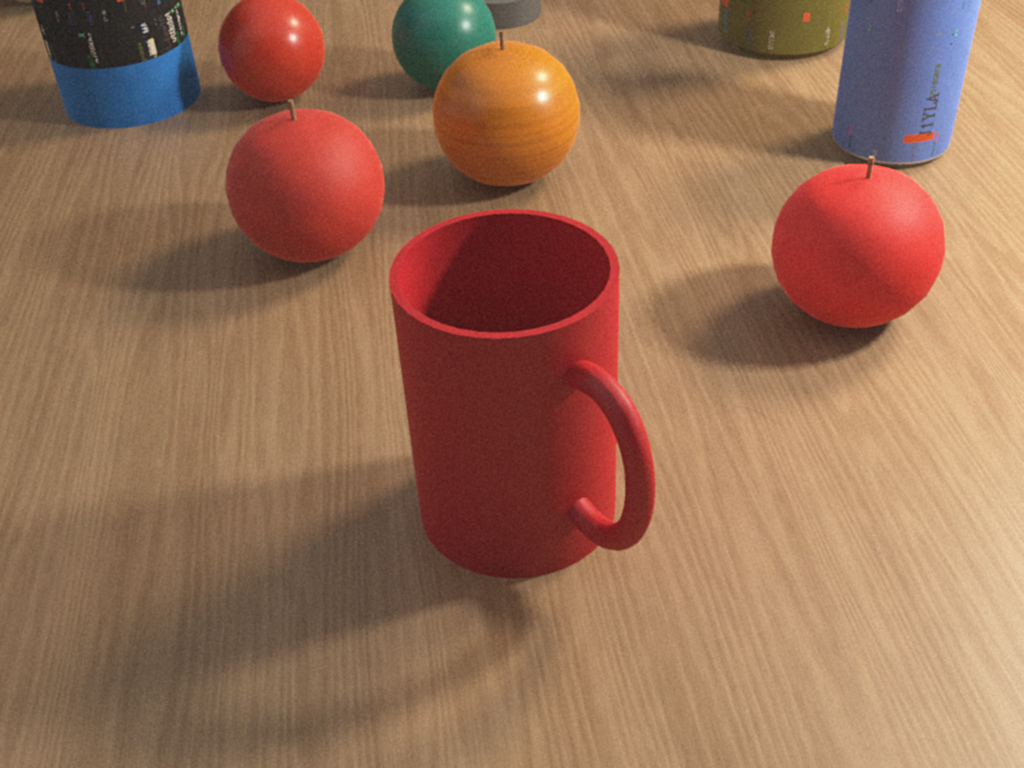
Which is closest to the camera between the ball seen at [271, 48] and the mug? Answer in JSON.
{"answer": "mug"}

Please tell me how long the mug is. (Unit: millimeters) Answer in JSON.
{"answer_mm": 135}

